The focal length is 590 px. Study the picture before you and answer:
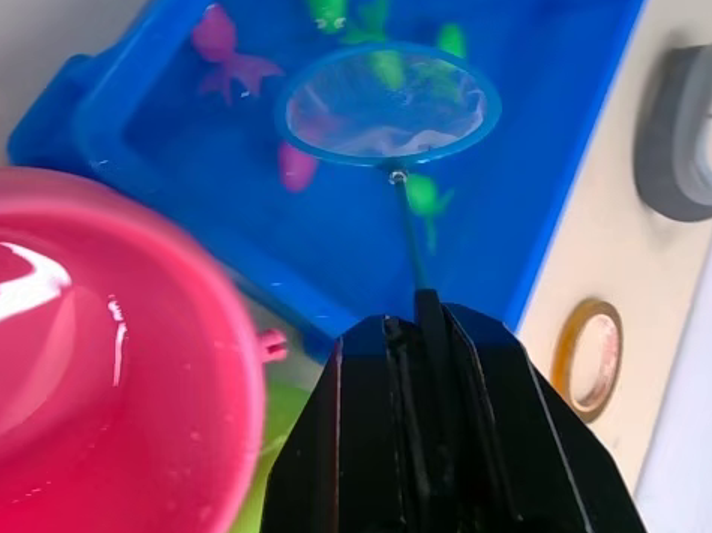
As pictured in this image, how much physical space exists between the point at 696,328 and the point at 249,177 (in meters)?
0.543

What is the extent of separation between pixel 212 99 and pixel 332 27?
66mm

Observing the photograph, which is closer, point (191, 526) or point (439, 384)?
point (439, 384)

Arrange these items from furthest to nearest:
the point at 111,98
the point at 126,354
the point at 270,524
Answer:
the point at 126,354
the point at 111,98
the point at 270,524

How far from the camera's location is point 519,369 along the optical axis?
70 millimetres

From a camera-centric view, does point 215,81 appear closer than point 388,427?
No

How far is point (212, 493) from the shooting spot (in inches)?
6.47

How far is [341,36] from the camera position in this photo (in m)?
0.254

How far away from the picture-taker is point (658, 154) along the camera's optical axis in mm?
472

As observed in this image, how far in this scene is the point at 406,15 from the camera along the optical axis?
0.929 feet

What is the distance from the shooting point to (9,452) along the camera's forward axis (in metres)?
0.185

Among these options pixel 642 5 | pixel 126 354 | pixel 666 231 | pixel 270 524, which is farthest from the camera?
pixel 666 231

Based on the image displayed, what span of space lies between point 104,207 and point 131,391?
8.9cm

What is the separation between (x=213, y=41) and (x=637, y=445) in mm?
495

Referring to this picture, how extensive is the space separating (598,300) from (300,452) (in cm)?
43.6

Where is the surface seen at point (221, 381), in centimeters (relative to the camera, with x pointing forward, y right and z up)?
(16.7, -3.8, -3.2)

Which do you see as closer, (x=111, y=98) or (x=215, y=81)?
(x=111, y=98)

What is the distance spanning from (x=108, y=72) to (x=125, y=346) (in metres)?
0.093

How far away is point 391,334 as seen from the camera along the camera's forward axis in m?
0.081

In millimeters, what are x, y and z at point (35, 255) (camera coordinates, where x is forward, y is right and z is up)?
(182, -98, 3)

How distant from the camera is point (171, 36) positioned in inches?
6.17

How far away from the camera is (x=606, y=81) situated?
30.1 centimetres

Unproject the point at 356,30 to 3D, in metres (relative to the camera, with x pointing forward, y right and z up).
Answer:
(0.260, 0.000, 0.104)
